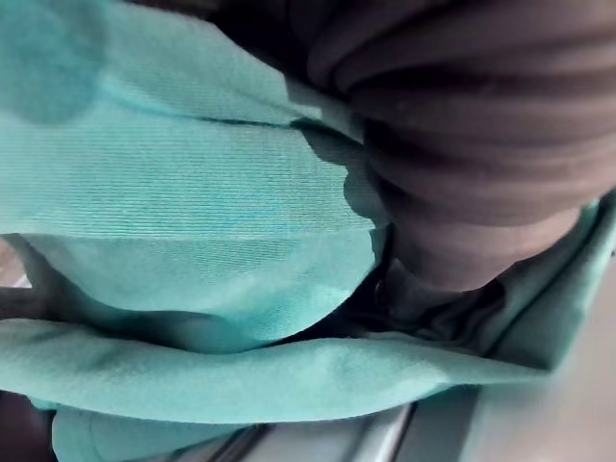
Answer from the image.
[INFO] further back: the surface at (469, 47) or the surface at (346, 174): the surface at (346, 174)
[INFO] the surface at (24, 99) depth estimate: 2.2 inches
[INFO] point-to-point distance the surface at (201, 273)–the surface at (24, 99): 1.9 inches
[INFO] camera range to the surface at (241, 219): 2.5 inches
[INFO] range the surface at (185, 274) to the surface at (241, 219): 0.9 inches
